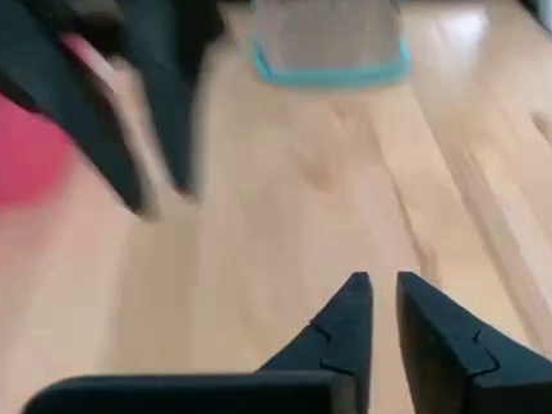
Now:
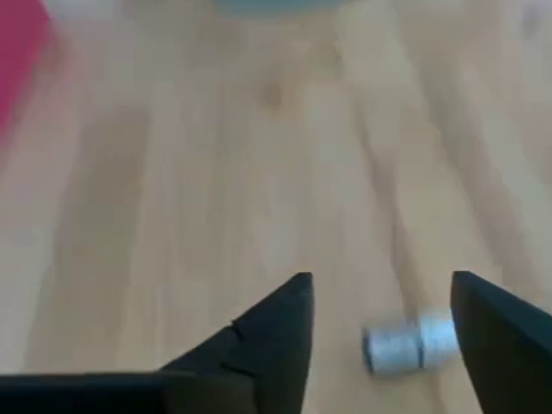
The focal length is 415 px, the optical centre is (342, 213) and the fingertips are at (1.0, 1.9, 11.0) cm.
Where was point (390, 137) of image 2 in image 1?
[427, 219]
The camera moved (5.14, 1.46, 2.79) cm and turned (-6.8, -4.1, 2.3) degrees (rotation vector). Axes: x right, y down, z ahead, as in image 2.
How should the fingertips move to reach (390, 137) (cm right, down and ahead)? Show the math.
In image 1: (427, 219)
Lens distortion: small
Without the rotation = (427, 219) rotated by (6.8, 4.1, -2.3) degrees = (458, 165)
Parallax in x = 458 − 390 = 68 px
Pixels from centre = 458 − 342 = 116 px
Depth = (focal length × move right − pixels from centre × move ahead) / parallax = (415 × 5.14 − 116 × 2.79) / 68 = (2133.1 − 323.64) / 68 = 1809.46 / 68 = 26.6 cm
Right of the camera = (x − centre x) × depth / focal length = (390 − 342) × 26.6 / 415 = 3.1 cm
Down from the camera = (y − centre y) × depth / focal length = (137 − 213) × 26.6 / 415 = -4.9 cm
Offset = (right, down, depth) − fingertips = (3.1, -4.9, 26.6) − (1.0, 1.9, 11.0) = (2.1, -6.8, 15.6) cm
Between the fingers? no
